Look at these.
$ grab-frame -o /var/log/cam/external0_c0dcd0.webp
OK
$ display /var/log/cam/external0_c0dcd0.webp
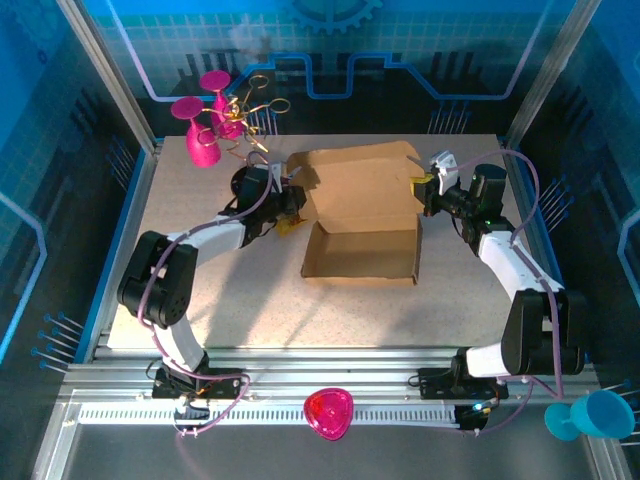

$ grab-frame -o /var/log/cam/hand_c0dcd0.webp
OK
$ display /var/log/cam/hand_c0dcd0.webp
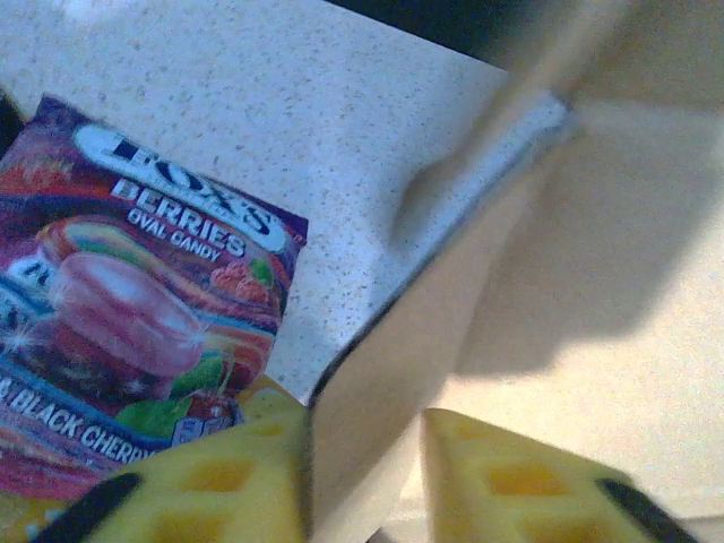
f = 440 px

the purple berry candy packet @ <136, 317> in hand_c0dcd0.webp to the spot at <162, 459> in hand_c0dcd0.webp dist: 9 centimeters
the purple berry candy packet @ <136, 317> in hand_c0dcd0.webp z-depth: 14 centimeters
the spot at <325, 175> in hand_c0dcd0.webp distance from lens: 29 centimeters
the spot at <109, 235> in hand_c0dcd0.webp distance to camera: 15 centimeters
